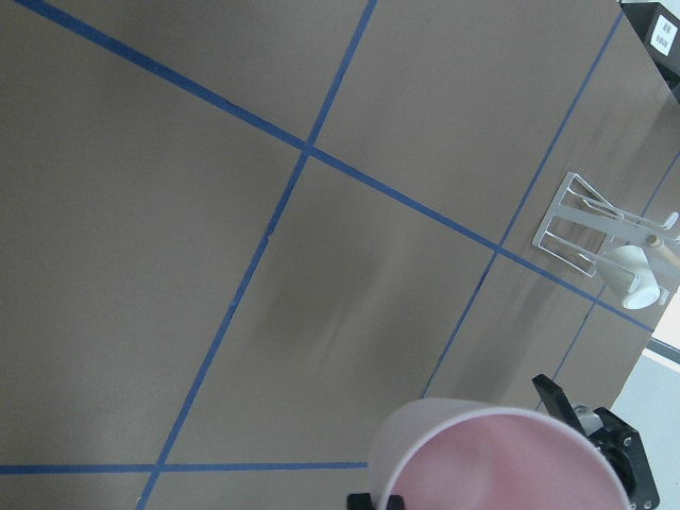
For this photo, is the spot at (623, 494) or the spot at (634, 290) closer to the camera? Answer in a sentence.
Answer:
The spot at (623, 494) sits closer.
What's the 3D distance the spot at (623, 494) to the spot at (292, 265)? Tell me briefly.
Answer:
Around 38.6 cm.
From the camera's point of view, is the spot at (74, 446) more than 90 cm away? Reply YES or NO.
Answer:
NO.
